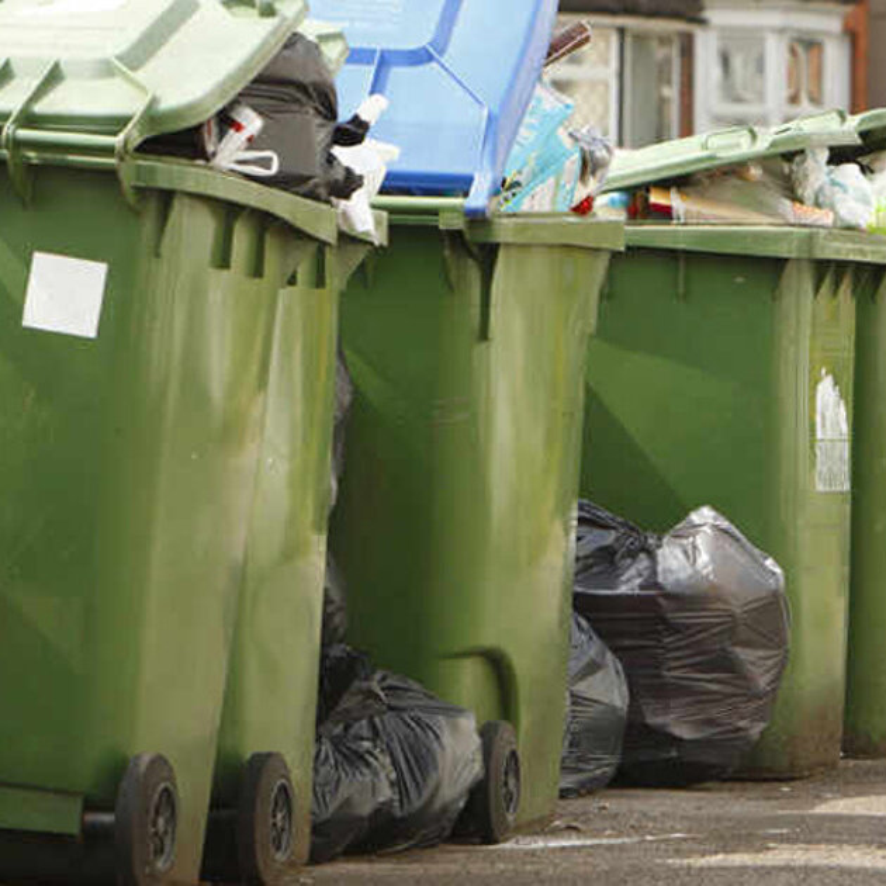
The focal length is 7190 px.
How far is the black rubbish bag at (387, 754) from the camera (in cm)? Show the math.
Edges: (341, 645), (341, 857)
True size ≈ 33.1 cm
Size in the image = 857 - 645 = 212 px
Depth = focal length * true size / size in the image = 7190 * 33.1 / 212 = 1122.6 cm
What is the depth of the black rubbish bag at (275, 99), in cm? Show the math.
Edges: (144, 140), (359, 140)
True size ≈ 30.1 cm
Size in the image = 359 - 144 = 215 px
Depth = focal length * true size / size in the image = 7190 * 30.1 / 215 = 1006.6 cm
